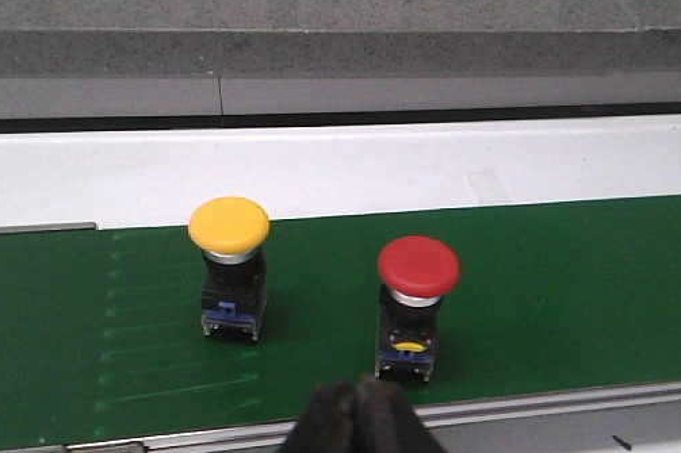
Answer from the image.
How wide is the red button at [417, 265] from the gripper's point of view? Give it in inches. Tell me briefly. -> It measures about 1.5 inches.
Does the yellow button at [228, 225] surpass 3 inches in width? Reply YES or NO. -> NO.
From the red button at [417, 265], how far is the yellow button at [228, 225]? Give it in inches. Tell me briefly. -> That's roughly 3.6 inches.
